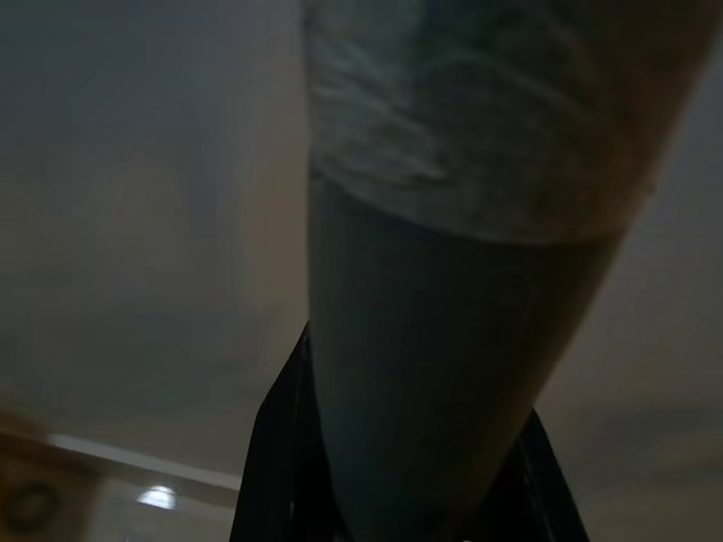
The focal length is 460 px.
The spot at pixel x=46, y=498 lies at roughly 79.9 cm from the camera.
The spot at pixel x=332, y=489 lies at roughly 6.8 cm from the camera.
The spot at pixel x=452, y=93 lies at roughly 10.8 cm from the camera.
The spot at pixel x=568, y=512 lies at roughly 6.5 cm from the camera.
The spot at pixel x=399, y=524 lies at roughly 6.4 cm from the camera.
